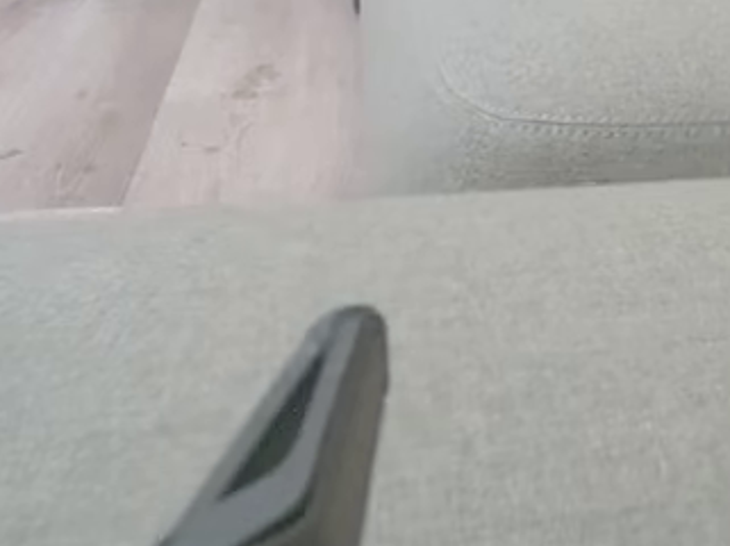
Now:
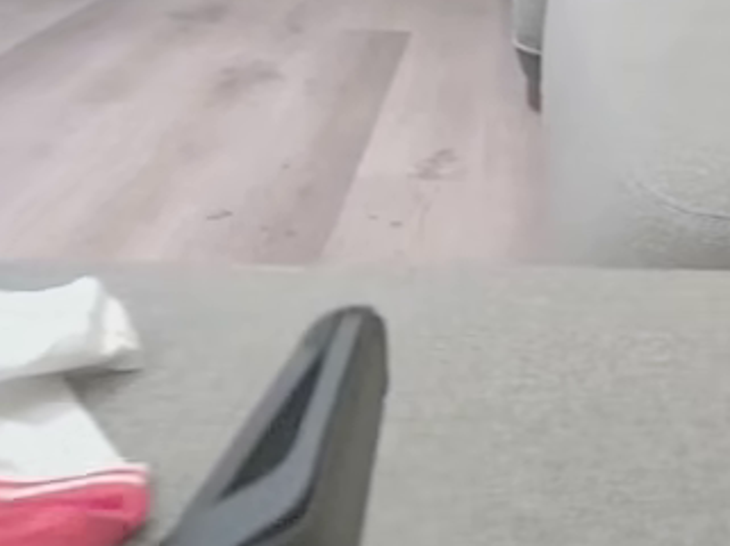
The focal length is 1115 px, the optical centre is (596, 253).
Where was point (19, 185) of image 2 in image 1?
out of view
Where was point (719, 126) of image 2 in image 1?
[537, 16]
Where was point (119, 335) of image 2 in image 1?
out of view
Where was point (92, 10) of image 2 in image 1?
out of view
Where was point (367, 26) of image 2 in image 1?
out of view
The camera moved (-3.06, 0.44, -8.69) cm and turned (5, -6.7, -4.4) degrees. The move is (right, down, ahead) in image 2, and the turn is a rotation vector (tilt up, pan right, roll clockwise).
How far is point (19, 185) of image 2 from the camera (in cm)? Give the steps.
In image 1: out of view, so can't triangulate
Depth ≈ 146.9 cm
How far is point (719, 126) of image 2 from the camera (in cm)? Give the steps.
In image 1: (537, 16)
Lens distortion: small
Without the rotation = (537, 16) rotated by (-5, 6.7, 4.4) degrees = (682, 117)
Disparity in x = 682 - 719 = -37 px
Pixels from centre = 682 - 596 = 86 px
Depth = (focal length · move right - pixels from centre · move ahead) / disparity = (1115 · (-3.06) - 86 · (-8.69)) / (-37) = (-3411.9 - (-747.34)) / (-37) = -2664.56 / (-37) = 72.0 cm
